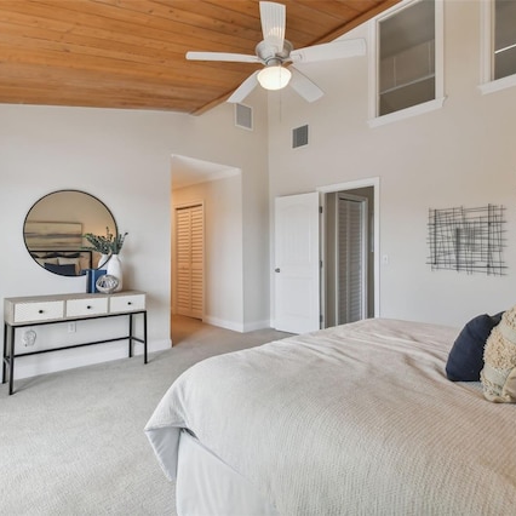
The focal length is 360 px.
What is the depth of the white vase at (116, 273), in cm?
370.1
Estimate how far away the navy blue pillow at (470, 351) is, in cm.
137.0
